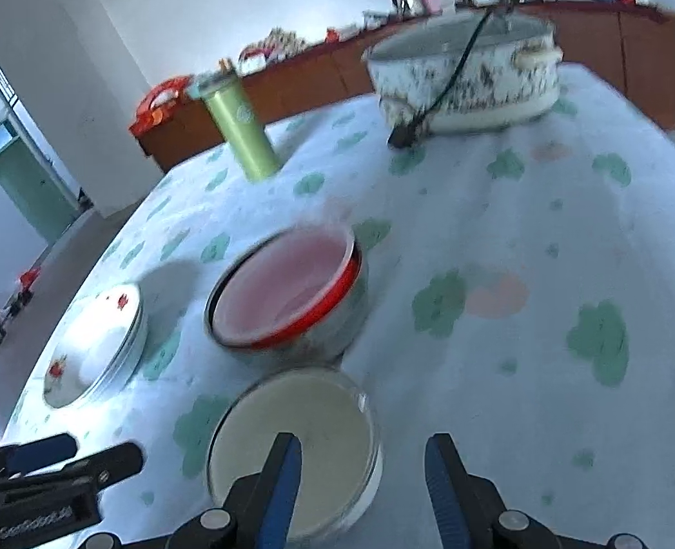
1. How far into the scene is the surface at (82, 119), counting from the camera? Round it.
Around 306 centimetres
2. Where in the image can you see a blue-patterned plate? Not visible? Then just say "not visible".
not visible
